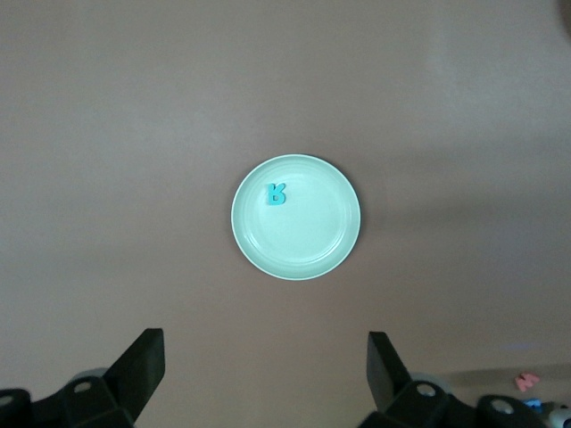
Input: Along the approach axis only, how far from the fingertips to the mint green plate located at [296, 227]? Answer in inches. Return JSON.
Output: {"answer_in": 15.7}
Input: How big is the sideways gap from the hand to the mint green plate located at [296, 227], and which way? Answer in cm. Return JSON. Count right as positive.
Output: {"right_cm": 2.3}
